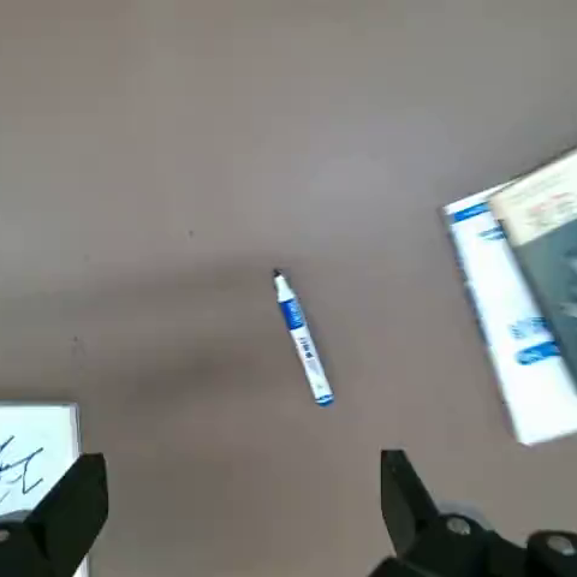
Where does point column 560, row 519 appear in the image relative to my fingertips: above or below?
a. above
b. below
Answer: b
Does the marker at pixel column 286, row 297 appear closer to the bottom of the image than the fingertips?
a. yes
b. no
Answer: b
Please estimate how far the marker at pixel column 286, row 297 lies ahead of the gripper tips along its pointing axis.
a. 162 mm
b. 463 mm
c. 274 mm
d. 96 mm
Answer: c
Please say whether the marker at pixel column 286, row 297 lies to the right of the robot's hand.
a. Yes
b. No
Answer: a
